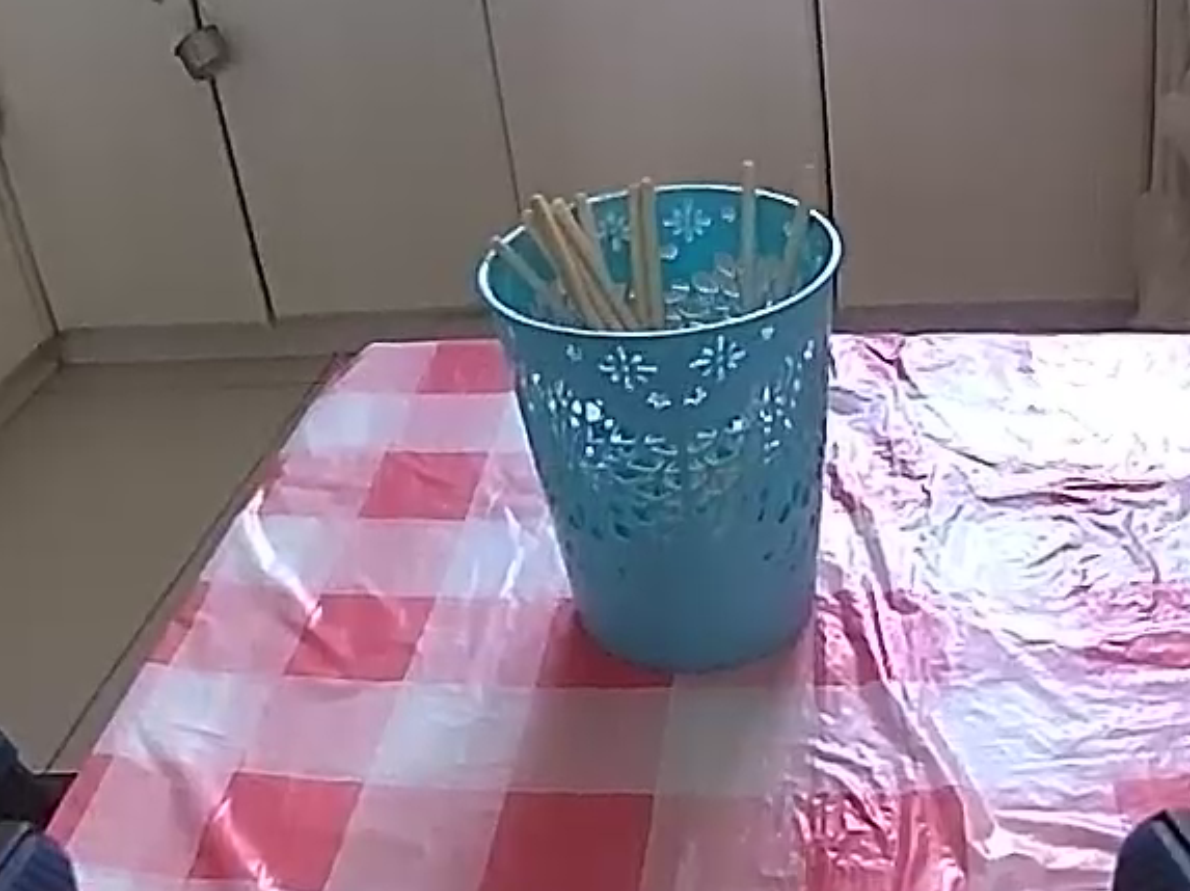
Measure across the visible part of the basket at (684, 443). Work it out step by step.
True span ≈ 10.8 cm
Edges: (540, 475), (827, 388)
Span in the image = √((827 - 540)² + (475 - 388)²) = 300 px
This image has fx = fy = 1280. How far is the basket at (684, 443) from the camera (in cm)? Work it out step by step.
Distance = focal length × true span / span in the image = 1280 × 10.8 / 300 = 46.1 cm
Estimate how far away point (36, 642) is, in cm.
127.8
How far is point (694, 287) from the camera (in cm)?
52.6
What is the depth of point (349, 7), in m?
1.397
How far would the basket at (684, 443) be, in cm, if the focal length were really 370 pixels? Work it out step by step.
Distance = focal length × true span / span in the image = 370 × 10.8 / 300 = 13.3 cm
